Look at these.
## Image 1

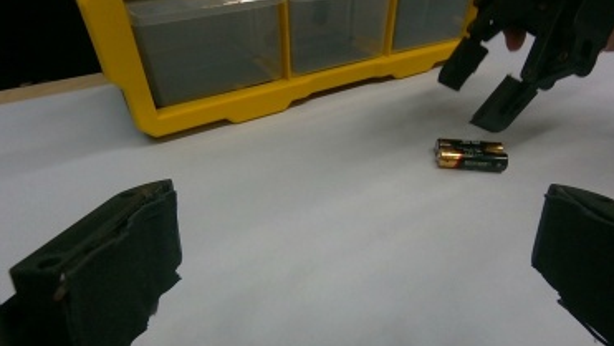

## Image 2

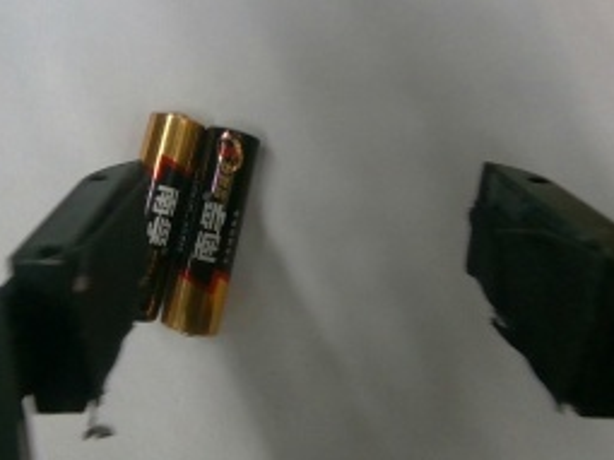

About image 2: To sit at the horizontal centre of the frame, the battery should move right.
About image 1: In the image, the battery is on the right.
